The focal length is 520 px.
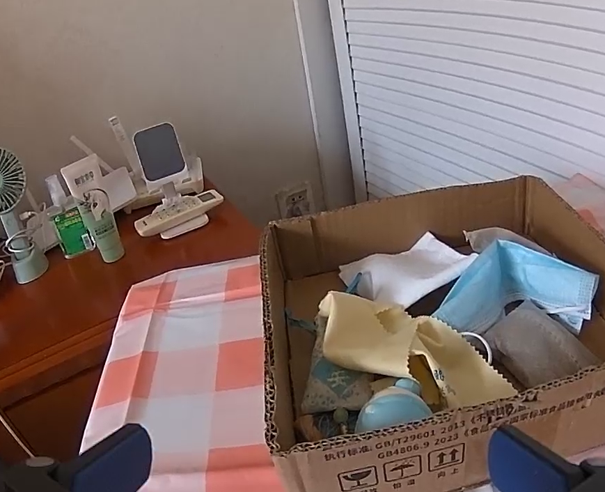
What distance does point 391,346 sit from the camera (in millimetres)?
314

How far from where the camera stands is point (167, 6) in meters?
0.86

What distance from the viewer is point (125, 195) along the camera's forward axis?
0.83 m

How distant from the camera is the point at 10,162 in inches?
26.66

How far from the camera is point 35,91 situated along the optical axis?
812 mm

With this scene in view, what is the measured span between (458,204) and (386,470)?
0.909 feet

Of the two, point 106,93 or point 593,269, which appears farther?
point 106,93

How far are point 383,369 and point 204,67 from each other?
2.637 ft

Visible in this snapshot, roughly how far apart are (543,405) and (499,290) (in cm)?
13.4

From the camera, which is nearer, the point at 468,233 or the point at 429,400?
the point at 429,400

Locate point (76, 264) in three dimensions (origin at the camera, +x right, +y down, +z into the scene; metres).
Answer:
(-0.342, 0.021, 0.734)

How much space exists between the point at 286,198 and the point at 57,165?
497mm

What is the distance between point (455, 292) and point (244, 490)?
0.645 feet

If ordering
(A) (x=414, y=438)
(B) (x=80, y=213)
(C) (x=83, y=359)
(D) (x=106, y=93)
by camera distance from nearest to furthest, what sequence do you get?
(A) (x=414, y=438), (C) (x=83, y=359), (B) (x=80, y=213), (D) (x=106, y=93)

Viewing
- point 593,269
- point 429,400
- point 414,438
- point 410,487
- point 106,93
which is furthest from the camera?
point 106,93

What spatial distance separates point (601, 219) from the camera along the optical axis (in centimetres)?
48.9

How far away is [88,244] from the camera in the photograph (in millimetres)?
753

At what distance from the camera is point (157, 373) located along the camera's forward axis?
415mm

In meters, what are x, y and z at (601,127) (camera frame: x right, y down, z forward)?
(0.350, -0.150, 0.531)

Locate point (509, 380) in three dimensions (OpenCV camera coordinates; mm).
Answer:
(140, 88, 321)

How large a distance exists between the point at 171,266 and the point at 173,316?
8.30 inches

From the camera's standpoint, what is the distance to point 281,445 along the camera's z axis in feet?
0.81
